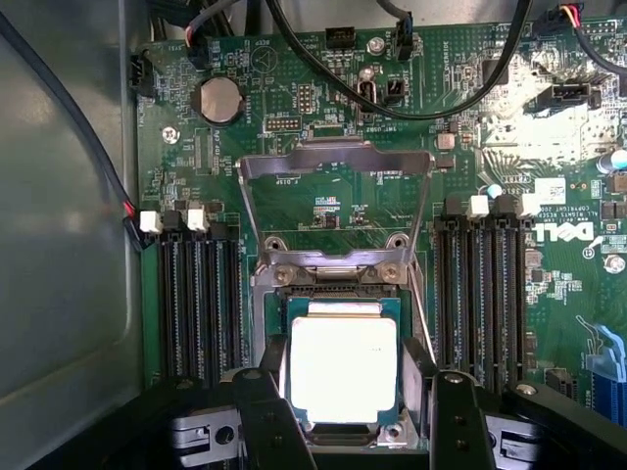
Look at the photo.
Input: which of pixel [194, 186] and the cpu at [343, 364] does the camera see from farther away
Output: Pixel [194, 186].
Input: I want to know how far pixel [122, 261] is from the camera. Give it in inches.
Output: Roughly 6.7 inches.
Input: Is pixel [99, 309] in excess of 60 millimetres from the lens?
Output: Yes.
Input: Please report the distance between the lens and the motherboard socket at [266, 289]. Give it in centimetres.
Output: Roughly 17.2 centimetres.
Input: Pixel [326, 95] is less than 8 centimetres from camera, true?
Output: No.
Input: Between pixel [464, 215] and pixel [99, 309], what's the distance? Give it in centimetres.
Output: Roughly 15.2 centimetres.
